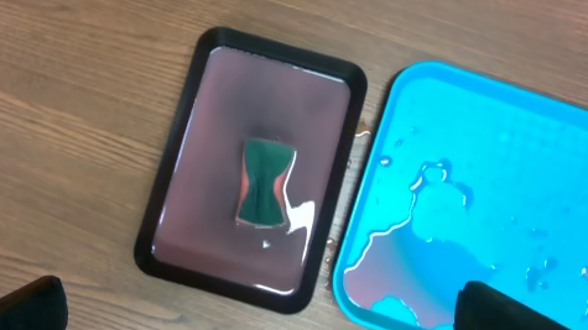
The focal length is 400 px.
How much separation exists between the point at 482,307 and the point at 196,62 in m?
0.414

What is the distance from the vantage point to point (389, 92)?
1.550 feet

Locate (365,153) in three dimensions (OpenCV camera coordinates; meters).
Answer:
(0.081, -0.013, 0.467)

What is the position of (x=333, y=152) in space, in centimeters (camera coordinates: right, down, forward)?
(4.4, -1.4, 45.9)

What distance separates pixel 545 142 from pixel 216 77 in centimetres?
38.7

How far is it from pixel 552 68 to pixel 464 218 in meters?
0.210

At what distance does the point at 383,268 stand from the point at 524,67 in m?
0.291

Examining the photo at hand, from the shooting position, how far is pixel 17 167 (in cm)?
42.7

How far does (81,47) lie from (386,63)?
357 millimetres

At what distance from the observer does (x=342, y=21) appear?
47.6 cm

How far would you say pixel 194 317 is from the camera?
1.422 feet

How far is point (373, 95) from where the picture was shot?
0.473 m

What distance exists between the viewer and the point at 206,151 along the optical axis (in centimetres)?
44.6

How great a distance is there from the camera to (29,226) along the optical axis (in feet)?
1.387

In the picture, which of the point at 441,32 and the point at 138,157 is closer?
the point at 138,157

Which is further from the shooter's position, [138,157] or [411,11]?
[411,11]

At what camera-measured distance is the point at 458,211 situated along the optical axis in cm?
46.9

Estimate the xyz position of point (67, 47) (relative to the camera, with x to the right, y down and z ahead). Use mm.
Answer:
(-263, -136, 442)

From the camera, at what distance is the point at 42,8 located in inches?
17.44

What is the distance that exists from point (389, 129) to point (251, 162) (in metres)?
0.164
